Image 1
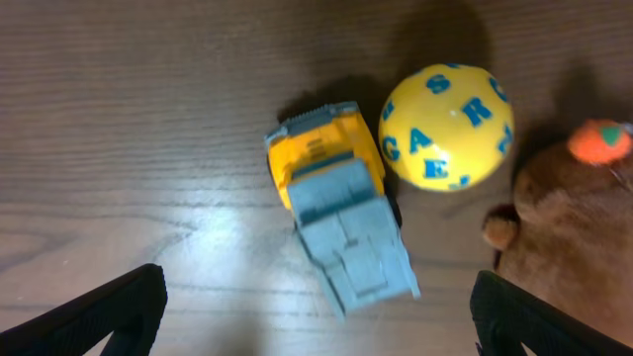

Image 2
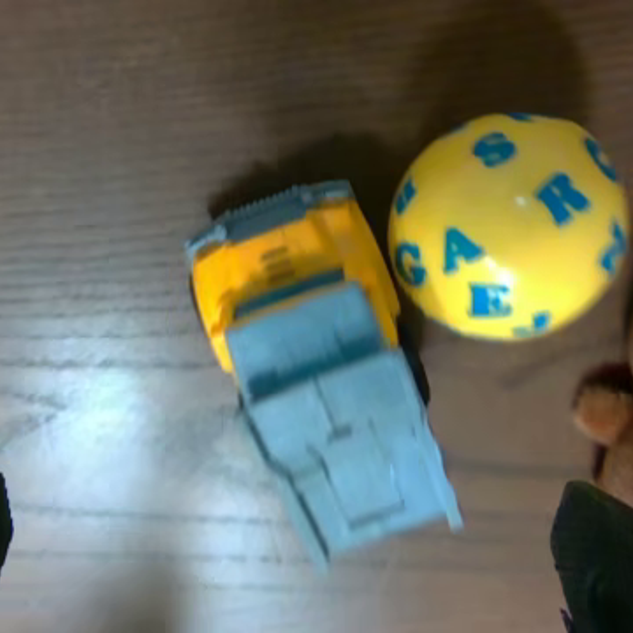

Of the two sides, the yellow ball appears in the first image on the right.
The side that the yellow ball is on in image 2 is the right.
